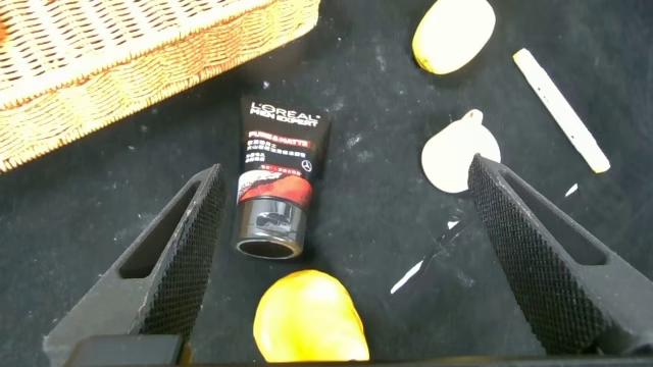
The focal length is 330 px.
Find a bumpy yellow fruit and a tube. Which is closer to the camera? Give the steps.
Bumpy yellow fruit: at (307, 321), depth ≈ 18.4 cm
Tube: at (284, 137), depth ≈ 25.0 cm
Depths: 18.4 < 25.0
Closer: bumpy yellow fruit
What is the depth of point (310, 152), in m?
0.249
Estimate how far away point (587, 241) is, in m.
0.079
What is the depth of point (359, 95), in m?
0.301
